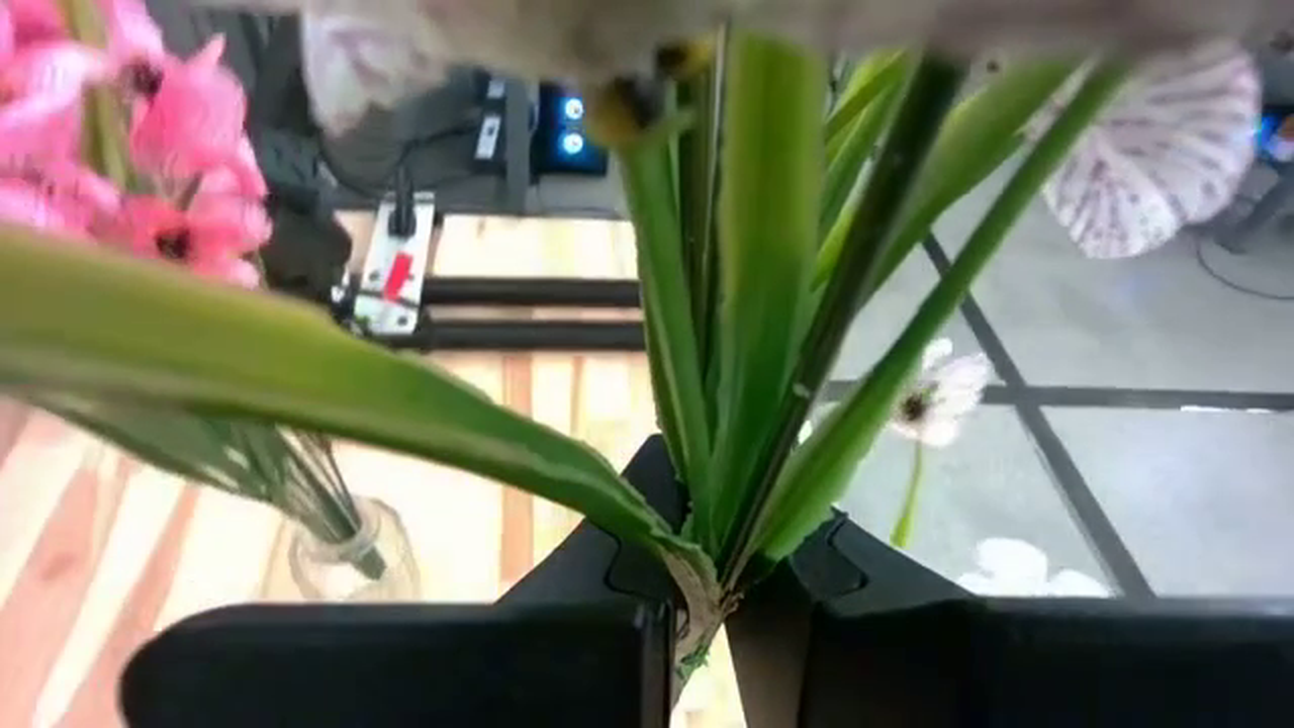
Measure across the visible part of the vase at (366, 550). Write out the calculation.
Actual size ≈ 5.4 cm
Edge pixels: (290, 550), (411, 550)
Apparent size = 411 - 290 = 121 px
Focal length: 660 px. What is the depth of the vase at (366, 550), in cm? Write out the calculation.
Distance from the camera = focal length * actual size / apparent size = 660 * 5.4 / 121 = 29.5 cm
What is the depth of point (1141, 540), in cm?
152.5
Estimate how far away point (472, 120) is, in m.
2.02
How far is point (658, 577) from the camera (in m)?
0.06
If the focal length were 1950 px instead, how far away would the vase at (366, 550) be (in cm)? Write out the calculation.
Distance from the camera = focal length * actual size / apparent size = 1950 * 5.4 / 121 = 87.0 cm
